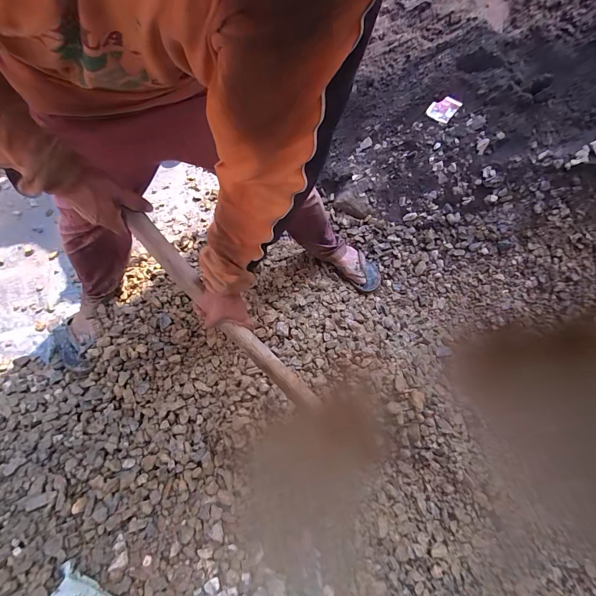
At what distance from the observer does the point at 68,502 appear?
680 millimetres

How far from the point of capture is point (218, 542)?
674 mm

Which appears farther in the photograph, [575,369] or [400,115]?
[400,115]

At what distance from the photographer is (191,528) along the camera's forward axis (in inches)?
26.23

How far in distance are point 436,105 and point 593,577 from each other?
1407 millimetres

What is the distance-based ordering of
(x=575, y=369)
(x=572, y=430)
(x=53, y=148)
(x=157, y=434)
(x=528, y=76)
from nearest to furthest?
(x=53, y=148) → (x=157, y=434) → (x=572, y=430) → (x=575, y=369) → (x=528, y=76)

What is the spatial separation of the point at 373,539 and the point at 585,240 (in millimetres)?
1148

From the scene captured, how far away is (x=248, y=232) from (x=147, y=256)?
82.3 cm

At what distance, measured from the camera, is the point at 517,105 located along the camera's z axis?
105.7 centimetres

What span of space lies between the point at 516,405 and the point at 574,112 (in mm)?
984

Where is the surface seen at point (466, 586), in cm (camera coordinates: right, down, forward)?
(36.0, 61.6, 71.3)

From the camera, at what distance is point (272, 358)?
1.961 feet

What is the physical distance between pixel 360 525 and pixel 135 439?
0.59m

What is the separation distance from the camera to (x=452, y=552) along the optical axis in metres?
0.75

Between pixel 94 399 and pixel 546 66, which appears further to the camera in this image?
pixel 546 66

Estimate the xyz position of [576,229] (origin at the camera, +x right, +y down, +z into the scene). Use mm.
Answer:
(945, -239, 1089)

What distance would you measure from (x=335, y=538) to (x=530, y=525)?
479 mm

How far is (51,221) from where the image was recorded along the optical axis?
1.11m

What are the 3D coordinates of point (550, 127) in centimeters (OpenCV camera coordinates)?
(85.2, -58.1, 106.3)

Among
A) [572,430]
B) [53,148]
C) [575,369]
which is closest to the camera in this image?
[53,148]

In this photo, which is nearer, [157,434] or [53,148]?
[53,148]

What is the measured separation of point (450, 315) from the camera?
1056 mm

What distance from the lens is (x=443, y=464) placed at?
2.640 feet
